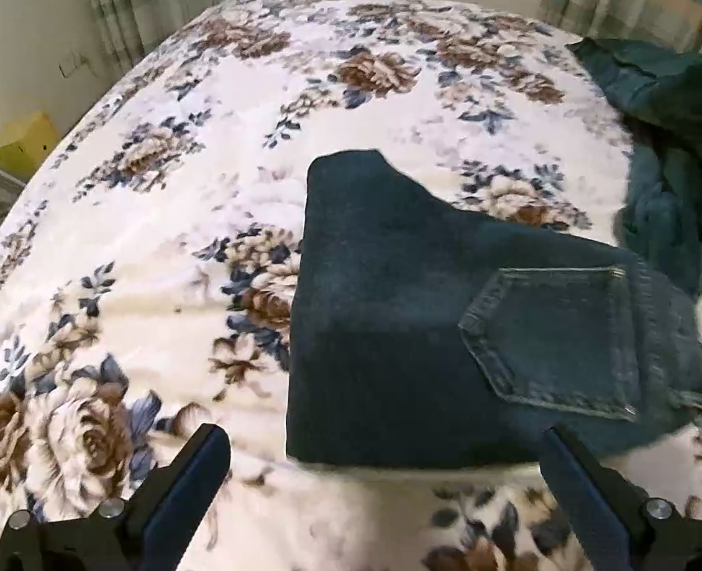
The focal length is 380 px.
camera distance the point at (670, 162) minus the point at (457, 375) ... 24.3 cm
floral bedspread (x, y) ... (132, 267)
the point at (319, 292)–the point at (142, 30) distance ... 192.1 cm
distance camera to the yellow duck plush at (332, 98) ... no yellow duck plush in view
